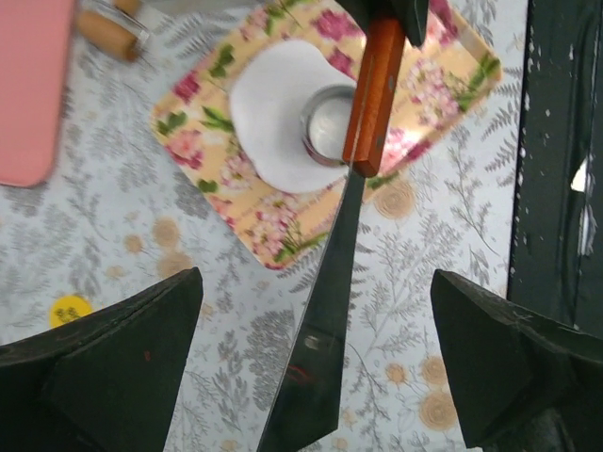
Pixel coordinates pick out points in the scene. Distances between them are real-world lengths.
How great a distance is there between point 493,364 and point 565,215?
13.66 inches

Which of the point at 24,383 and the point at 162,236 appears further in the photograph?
the point at 162,236

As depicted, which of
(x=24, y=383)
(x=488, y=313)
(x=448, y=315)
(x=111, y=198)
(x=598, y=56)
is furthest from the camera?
(x=111, y=198)

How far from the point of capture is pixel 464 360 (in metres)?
0.11

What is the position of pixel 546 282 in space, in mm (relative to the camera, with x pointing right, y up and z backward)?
(235, -55, -373)

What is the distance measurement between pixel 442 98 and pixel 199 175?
252 mm

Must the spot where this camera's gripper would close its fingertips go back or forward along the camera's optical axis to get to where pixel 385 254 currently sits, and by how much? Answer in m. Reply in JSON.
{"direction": "forward", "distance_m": 0.249}

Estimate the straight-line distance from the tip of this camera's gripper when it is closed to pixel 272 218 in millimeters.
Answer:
267

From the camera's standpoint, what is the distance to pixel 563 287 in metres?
0.37

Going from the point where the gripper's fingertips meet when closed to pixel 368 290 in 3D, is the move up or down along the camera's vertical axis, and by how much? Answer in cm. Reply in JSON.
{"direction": "down", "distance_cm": 4.4}

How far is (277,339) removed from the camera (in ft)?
1.37

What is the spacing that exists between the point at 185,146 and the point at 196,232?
89 millimetres

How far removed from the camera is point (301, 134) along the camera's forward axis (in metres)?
0.40

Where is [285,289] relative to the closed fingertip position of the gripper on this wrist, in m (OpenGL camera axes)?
(-0.021, -0.045, -0.265)

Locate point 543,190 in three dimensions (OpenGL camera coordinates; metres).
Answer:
(0.231, 0.034, -0.373)

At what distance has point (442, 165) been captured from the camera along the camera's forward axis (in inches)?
15.30

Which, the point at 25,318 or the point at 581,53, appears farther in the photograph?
the point at 25,318

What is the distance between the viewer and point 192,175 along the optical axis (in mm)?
413

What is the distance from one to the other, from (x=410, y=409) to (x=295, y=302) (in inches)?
6.15

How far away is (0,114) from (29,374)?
50.8cm

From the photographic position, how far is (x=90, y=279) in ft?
1.47

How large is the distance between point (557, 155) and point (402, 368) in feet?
0.83

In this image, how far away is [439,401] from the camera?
39.1cm

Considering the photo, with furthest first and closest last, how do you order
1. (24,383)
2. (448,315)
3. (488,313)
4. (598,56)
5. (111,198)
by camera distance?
(111,198)
(598,56)
(448,315)
(488,313)
(24,383)

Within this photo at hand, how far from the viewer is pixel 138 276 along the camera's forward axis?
0.44 metres

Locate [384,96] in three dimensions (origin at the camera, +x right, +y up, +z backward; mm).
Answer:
(40, 61, -191)

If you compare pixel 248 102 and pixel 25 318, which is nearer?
pixel 248 102
